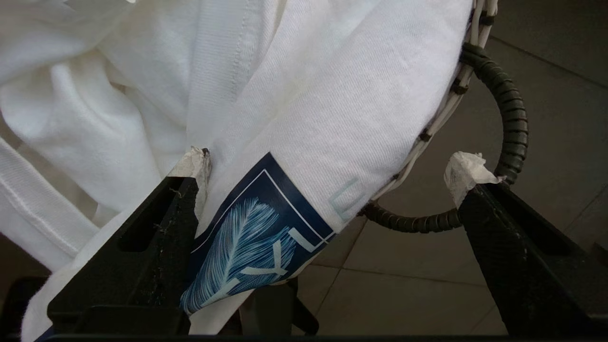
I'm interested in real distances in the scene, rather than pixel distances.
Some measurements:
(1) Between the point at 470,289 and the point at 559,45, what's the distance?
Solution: 66.4 centimeters
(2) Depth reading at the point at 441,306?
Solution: 91.7 centimeters
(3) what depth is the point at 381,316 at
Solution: 90.8 centimeters
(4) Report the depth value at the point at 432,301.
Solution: 89.7 centimeters
